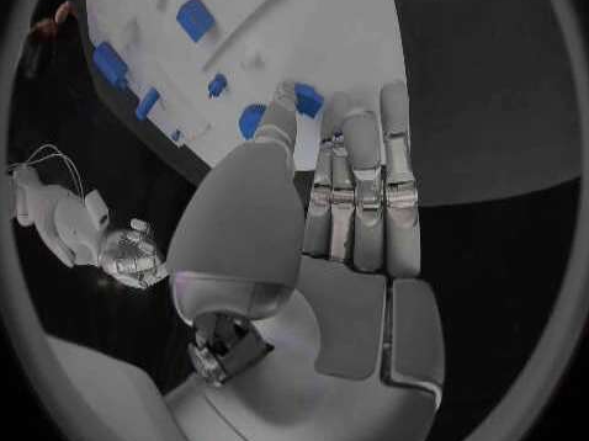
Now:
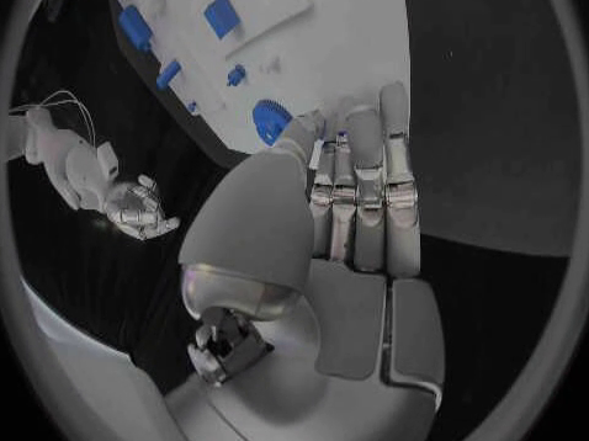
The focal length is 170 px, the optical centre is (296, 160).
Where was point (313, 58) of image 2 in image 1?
[296, 42]
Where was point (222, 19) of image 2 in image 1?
[195, 19]
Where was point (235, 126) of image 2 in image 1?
[223, 146]
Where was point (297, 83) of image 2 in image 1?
[282, 75]
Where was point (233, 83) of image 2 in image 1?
[215, 93]
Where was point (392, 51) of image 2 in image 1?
[376, 11]
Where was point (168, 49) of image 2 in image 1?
[144, 79]
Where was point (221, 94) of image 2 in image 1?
[204, 113]
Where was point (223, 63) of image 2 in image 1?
[202, 75]
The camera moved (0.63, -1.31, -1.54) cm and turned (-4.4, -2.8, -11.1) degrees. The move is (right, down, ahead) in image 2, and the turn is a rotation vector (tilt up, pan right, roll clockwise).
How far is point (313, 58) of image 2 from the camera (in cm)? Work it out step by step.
Same point in image 1: (296, 42)
Lens distortion: too large to triangulate
Depth ≈ 12.3 cm
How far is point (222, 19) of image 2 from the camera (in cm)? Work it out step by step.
Same point in image 1: (195, 19)
Lens distortion: too large to triangulate
Depth ≈ 9.9 cm
